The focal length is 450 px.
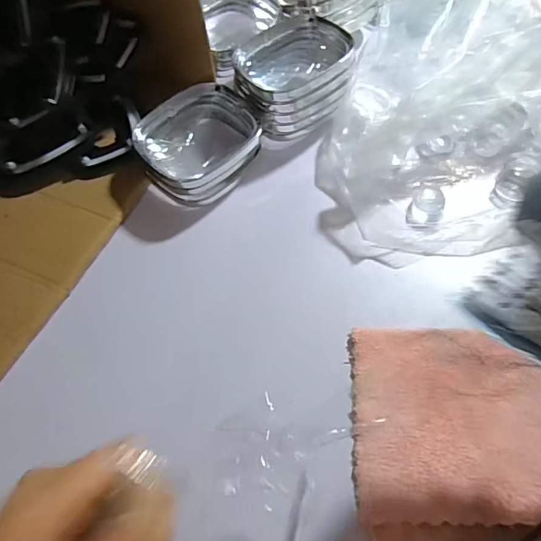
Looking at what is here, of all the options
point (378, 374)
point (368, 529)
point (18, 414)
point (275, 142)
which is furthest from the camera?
point (275, 142)

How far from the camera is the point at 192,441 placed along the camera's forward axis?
43.3cm

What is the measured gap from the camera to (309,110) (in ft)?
1.533

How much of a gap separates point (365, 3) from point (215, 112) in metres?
0.241

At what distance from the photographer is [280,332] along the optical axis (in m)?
0.432

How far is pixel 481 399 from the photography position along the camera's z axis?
35.9 centimetres

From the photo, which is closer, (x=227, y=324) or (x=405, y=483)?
(x=405, y=483)

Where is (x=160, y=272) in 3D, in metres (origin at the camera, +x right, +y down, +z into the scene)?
(-0.105, 0.000, 0.448)

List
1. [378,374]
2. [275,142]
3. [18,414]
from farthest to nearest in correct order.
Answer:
[275,142]
[18,414]
[378,374]

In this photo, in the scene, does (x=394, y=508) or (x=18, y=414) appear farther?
(x=18, y=414)

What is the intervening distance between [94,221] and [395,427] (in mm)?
336

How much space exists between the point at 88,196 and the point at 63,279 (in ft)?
0.298

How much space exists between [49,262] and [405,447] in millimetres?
348

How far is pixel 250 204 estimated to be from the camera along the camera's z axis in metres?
0.460

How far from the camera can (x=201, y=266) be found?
453 mm

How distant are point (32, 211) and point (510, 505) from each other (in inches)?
19.10

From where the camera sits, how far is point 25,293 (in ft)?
1.378

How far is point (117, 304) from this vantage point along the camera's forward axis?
0.440 metres

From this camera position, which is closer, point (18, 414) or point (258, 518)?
point (258, 518)

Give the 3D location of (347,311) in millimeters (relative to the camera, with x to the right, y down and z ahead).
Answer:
(73, 37, 420)

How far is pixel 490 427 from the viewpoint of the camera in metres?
0.349

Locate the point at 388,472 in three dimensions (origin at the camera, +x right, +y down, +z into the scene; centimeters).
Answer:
(8.9, 14.8, 34.1)

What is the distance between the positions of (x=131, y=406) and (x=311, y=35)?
0.417m
